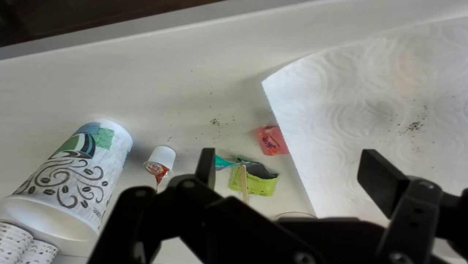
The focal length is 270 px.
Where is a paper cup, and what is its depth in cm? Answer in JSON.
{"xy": [83, 176], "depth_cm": 25.6}
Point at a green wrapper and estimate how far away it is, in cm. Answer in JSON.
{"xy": [256, 185], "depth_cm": 33.9}
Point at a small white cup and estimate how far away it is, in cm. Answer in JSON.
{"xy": [162, 156], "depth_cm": 31.6}
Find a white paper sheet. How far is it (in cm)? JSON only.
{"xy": [351, 91], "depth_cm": 22.9}
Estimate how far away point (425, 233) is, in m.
0.08
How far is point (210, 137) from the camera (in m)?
0.30
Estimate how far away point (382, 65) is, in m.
0.21
